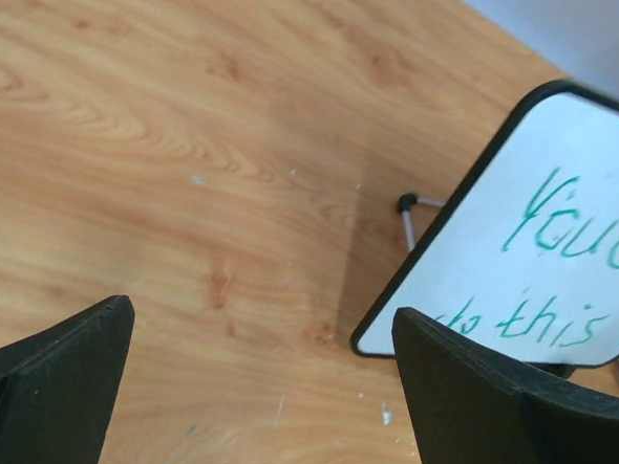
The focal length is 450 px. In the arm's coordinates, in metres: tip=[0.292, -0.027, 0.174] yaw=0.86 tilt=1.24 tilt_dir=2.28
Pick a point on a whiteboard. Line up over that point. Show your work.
Whiteboard: at (550, 267)
Spot straight below the gripper: (157, 357)
Offset right in the image: about 0.232 m
Offset up in the image: about 0.064 m
Image right, in the arm's axes = (cos(yaw), sin(yaw)) = (cos(0.86), sin(0.86)) = (0.652, 0.758)
Image up, in the arm's axes = (-sin(yaw), cos(yaw)) = (-0.758, 0.652)
Move = offset right * image right + offset up * image up = 0.232 * (0.652, 0.758) + 0.064 * (-0.758, 0.652) = (0.103, 0.218) m
Target = tip + move = (0.292, -0.027) + (0.103, 0.218) = (0.395, 0.191) m
Length of the move = sqrt(0.103^2 + 0.218^2) = 0.241 m
Lined up to begin with (within 0.02 m)? 0.241 >= 0.02, so no
